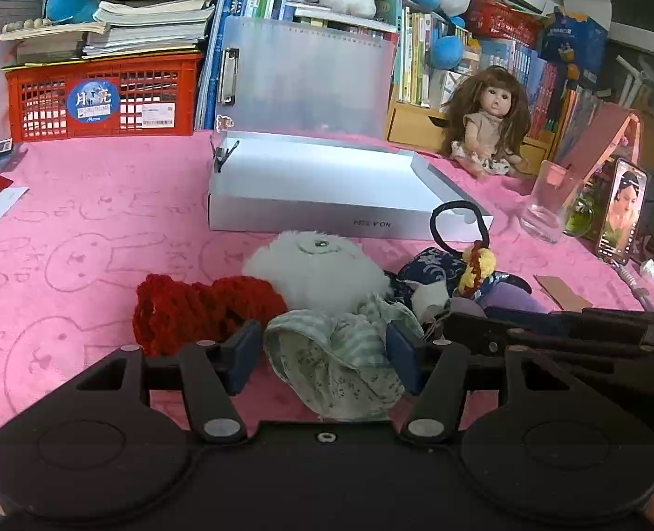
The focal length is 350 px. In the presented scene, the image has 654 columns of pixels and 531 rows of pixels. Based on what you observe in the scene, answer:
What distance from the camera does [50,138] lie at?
17.78 inches

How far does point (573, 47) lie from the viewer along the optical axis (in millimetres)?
630

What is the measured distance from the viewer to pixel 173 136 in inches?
20.67

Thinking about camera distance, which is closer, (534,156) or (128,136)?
(128,136)

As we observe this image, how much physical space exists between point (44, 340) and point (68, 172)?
0.301m

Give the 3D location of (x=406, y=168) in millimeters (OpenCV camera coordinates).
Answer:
(129, -155, 537)

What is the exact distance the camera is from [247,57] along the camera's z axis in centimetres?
49.8

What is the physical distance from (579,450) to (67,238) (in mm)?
351

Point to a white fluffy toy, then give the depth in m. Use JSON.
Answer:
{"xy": [323, 271], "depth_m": 0.217}

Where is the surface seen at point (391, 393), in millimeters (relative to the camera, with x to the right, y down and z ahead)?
(30, 60, 154)

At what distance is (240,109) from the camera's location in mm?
535

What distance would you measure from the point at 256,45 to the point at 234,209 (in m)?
0.380

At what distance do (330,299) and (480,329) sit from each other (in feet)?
0.312

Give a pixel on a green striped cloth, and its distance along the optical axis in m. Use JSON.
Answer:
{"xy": [328, 359], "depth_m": 0.155}

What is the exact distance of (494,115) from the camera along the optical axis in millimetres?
604

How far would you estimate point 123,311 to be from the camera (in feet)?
0.665

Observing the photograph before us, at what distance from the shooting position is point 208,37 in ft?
1.565

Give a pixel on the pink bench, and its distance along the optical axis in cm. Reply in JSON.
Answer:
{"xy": [95, 210], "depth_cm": 29.1}

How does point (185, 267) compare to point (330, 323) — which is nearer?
point (330, 323)
